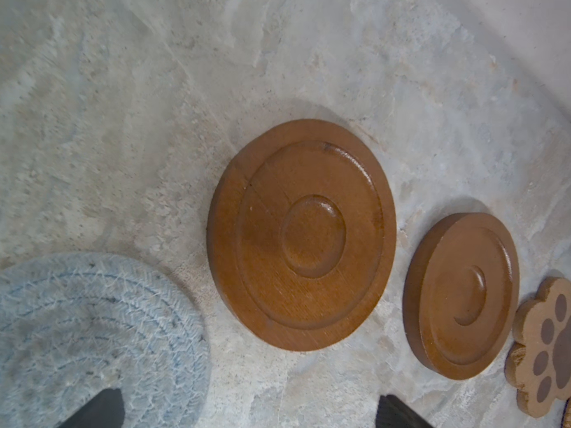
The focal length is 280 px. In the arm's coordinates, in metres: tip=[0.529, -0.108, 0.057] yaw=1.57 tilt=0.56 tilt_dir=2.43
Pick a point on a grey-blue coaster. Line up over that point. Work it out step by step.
Grey-blue coaster: pixel (78, 324)
Spot straight below the gripper: (212, 349)
Error right in the picture ≈ -0.056 m
Error up in the picture ≈ 0.019 m
Picture right, in the arm's axes = (cos(yaw), sin(yaw)) = (cos(1.57), sin(1.57)) = (0.001, 1.000)
Picture up, in the arm's axes = (-sin(yaw), cos(yaw)) = (-1.000, 0.001)
Move = error right × picture right + error up × picture up = -0.056 × (0.001, 1.000) + 0.019 × (-1.000, 0.001) = (-0.019, -0.056) m
New position = tip + move = (0.529, -0.108) + (-0.019, -0.056) = (0.510, -0.164) m
Length of the move = √((-0.019)² + (-0.056)²) = 0.059 m
Lined up before moving (within 0.02 m)? 0.059 ≥ 0.02, so no
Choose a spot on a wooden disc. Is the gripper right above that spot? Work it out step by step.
Wooden disc: pixel (301, 227)
Spot straight below the gripper: (212, 349)
Error right in the picture ≈ 0.045 m
Error up in the picture ≈ 0.056 m
Picture right, in the arm's axes = (cos(yaw), sin(yaw)) = (cos(1.57), sin(1.57)) = (0.001, 1.000)
Picture up, in the arm's axes = (-sin(yaw), cos(yaw)) = (-1.000, 0.001)
Move = error right × picture right + error up × picture up = 0.045 × (0.001, 1.000) + 0.056 × (-1.000, 0.001) = (-0.056, 0.045) m
New position = tip + move = (0.529, -0.108) + (-0.056, 0.045) = (0.473, -0.063) m
Length of the move = √((-0.056)² + 0.045²) = 0.072 m
Lined up (within 0.02 m)? 0.072 ≥ 0.02, so no
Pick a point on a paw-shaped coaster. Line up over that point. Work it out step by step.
Paw-shaped coaster: pixel (545, 361)
Spot straight below the gripper: (212, 349)
Error right in the picture ≈ 0.303 m
Error up in the picture ≈ -0.056 m
Picture right, in the arm's axes = (cos(yaw), sin(yaw)) = (cos(1.57), sin(1.57)) = (0.001, 1.000)
Picture up, in the arm's axes = (-sin(yaw), cos(yaw)) = (-1.000, 0.001)
Move = error right × picture right + error up × picture up = 0.303 × (0.001, 1.000) + (-0.056) × (-1.000, 0.001) = (0.056, 0.303) m
New position = tip + move = (0.529, -0.108) + (0.056, 0.303) = (0.585, 0.195) m
Length of the move = √(0.056² + 0.303²) = 0.308 m
Lined up before moving (within 0.02 m)? 0.308 ≥ 0.02, so no
